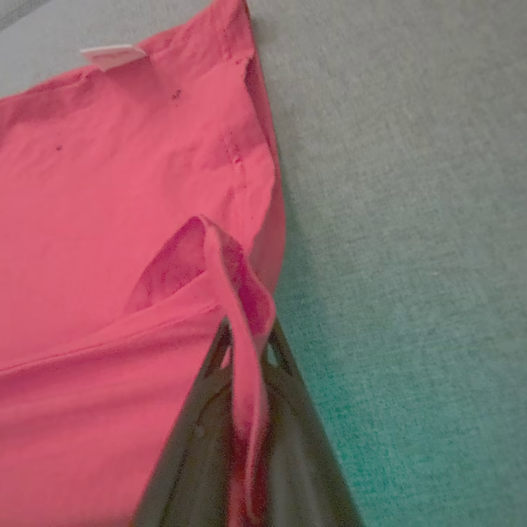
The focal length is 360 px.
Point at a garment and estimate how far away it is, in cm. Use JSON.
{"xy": [14, 286], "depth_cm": 17.1}
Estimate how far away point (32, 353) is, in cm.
14.7
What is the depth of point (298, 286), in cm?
14.3
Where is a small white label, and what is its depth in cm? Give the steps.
Location: (108, 57)
Endpoints: (88, 60), (145, 54)
Apparent size = sqrt((145 - 88)**2 + (60 - 54)**2) = 57 px
Actual size ~ 3.2 cm
Depth = focal length * actual size / apparent size = 360 * 3.2 / 57 = 20.2 cm
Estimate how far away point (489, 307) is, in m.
0.122
